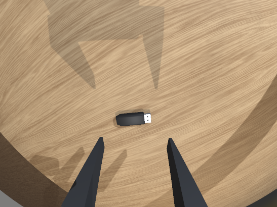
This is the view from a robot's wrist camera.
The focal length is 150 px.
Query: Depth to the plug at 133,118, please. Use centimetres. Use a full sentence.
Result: From the viewpoint of this photo, the plug at 133,118 is 20.2 cm away.
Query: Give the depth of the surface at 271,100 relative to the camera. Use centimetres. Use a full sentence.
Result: The range from the camera to the surface at 271,100 is 20.1 cm.
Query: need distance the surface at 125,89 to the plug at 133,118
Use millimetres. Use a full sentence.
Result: Taking depth into account, the surface at 125,89 and the plug at 133,118 are 42 mm apart.
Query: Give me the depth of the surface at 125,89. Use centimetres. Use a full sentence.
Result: The camera is separated from the surface at 125,89 by 18.9 cm.
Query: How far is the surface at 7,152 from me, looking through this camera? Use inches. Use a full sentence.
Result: The surface at 7,152 appears at a camera distance of 55.8 in.
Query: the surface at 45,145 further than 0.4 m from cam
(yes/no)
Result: no
